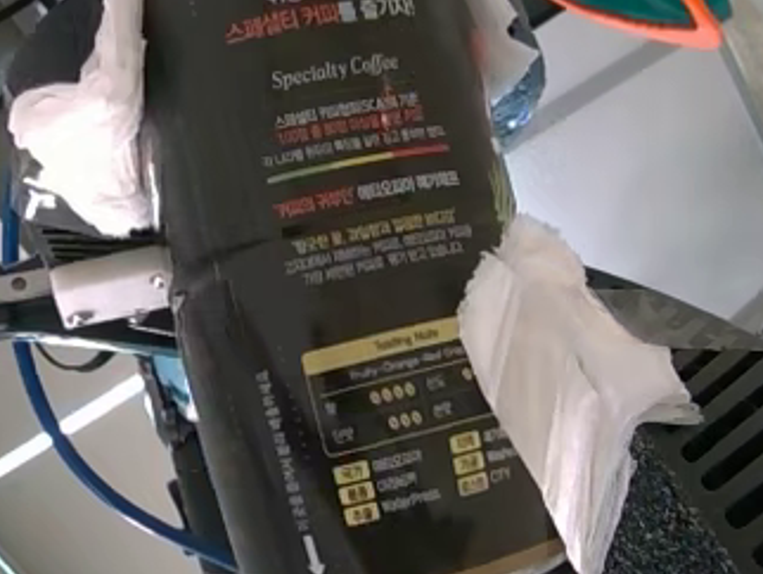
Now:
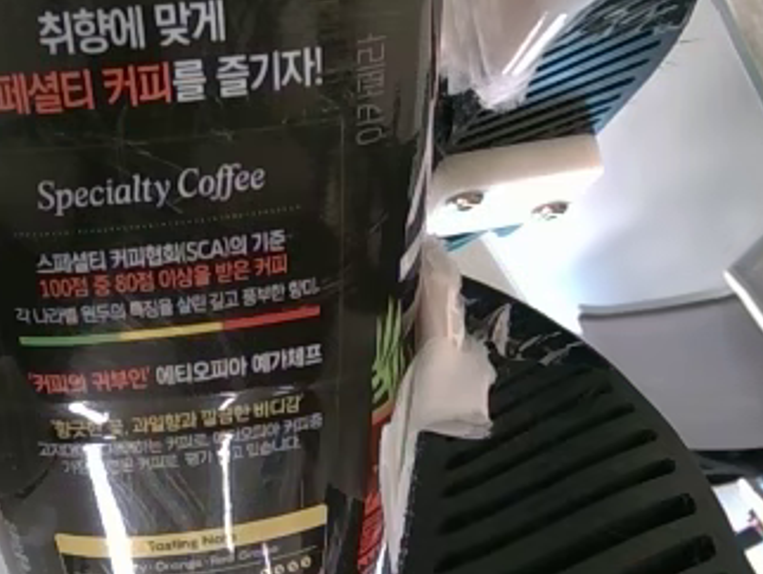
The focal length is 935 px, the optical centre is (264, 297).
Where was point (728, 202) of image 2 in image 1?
[737, 260]
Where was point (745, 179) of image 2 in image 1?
[754, 237]
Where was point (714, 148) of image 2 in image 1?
[723, 206]
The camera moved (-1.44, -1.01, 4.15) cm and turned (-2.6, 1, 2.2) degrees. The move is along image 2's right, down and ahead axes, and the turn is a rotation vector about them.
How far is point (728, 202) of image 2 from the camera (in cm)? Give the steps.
Match in image 1: (737, 260)
Lens distortion: small
Without the rotation = (737, 260) rotated by (2.6, -1, -2.2) degrees = (716, 200)
Disparity in x = 716 - 728 = -12 px
Pixels from centre = 716 - 264 = 452 px
Depth = (focal length · move right - pixels from centre · move ahead) / disparity = (935 · (-1.44) - 452 · 4.15) / (-12) = (-1346.4 - 1875.8) / (-12) = -3222.2 / (-12) = 268.5 cm
